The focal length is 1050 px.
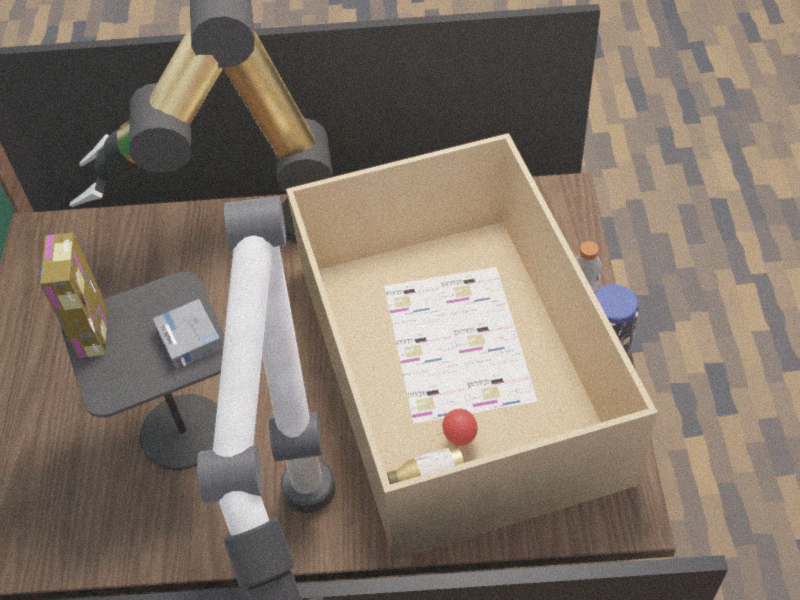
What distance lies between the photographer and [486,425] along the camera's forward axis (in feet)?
5.649

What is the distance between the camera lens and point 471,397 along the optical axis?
5.762 ft

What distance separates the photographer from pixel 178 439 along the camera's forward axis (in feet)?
5.676

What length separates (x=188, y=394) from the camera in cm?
178.4

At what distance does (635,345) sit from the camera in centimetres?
278.7

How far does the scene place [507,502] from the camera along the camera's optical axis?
1.552 metres

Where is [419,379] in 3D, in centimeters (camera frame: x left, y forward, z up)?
(-3.3, 178.4, -13.6)

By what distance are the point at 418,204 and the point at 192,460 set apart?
60.0cm

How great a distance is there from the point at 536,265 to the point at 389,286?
0.271 metres

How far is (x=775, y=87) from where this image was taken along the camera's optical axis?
11.069 ft

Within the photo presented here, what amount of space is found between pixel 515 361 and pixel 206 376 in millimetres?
564

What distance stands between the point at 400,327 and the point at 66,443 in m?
0.599

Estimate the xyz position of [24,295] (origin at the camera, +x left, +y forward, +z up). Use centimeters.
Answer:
(69.9, 194.7, 0.8)

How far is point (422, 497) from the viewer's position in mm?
1459

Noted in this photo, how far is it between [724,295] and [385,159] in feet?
3.891

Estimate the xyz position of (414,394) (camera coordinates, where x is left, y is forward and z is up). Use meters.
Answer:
(-0.024, 1.766, -0.160)

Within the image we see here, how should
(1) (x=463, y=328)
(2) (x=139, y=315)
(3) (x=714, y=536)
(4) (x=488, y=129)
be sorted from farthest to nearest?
(3) (x=714, y=536), (4) (x=488, y=129), (1) (x=463, y=328), (2) (x=139, y=315)

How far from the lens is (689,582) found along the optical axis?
4.503 feet

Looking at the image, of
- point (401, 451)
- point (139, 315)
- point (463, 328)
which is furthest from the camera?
point (463, 328)

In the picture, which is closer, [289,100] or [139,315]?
[139,315]

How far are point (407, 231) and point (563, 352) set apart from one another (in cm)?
37.0

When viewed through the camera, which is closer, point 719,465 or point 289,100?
point 289,100
